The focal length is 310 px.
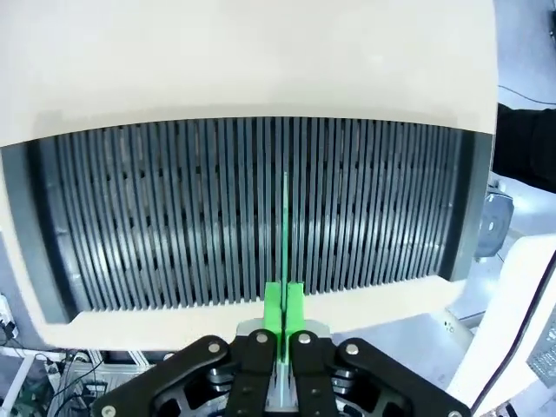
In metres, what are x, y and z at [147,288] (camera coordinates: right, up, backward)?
(-0.125, -0.070, -0.276)

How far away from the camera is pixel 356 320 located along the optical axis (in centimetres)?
37.2

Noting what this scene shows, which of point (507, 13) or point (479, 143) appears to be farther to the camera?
point (507, 13)

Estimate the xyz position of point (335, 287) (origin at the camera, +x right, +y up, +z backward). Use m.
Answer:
(0.062, -0.076, -0.321)

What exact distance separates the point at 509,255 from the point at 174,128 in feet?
1.798

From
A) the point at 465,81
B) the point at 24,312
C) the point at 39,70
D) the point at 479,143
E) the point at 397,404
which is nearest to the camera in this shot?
the point at 397,404

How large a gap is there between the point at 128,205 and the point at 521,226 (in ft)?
7.600

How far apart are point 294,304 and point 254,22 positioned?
0.783ft

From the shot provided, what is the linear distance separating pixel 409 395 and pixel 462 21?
0.393 metres

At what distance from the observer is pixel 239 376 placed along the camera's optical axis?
85mm

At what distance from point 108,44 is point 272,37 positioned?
149mm

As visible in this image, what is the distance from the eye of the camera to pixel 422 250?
0.330 metres

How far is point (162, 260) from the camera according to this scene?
0.884 feet

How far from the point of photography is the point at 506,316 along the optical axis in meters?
0.494

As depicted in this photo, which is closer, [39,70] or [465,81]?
[39,70]

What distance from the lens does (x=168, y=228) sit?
0.867ft

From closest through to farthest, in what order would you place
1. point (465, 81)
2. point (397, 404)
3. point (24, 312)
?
point (397, 404) < point (465, 81) < point (24, 312)

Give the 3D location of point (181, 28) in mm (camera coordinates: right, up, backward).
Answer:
(-84, 164, -227)

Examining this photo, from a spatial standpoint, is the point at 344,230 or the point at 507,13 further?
the point at 507,13

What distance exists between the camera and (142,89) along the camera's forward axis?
0.239m

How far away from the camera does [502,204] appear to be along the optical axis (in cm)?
99.7

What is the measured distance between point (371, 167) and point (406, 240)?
0.095 m

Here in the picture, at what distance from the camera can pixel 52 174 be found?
221 millimetres
